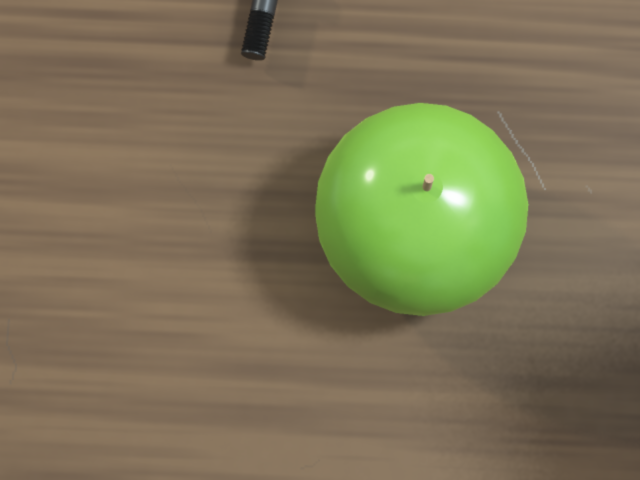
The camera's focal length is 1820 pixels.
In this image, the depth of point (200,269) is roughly 55 cm.
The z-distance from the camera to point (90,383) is 55 cm.
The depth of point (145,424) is 54 cm.
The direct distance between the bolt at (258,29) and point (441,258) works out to 10 cm.
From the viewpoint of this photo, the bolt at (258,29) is 56 cm away.
